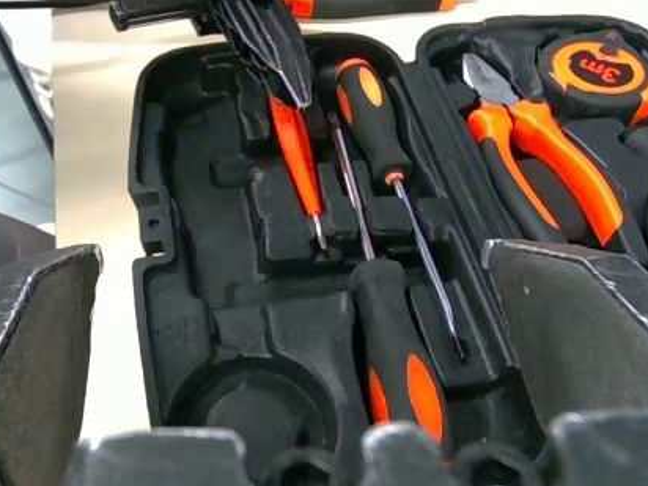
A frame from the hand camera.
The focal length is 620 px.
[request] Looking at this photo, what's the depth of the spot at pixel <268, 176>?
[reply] 10.8 inches
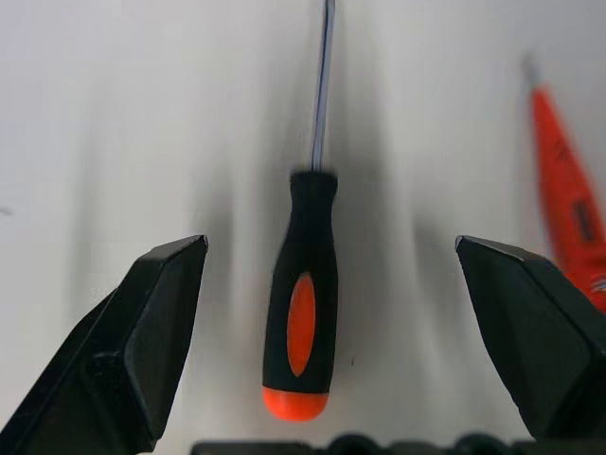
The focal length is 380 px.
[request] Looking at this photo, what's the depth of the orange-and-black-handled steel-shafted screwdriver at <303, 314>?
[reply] 4.7 inches
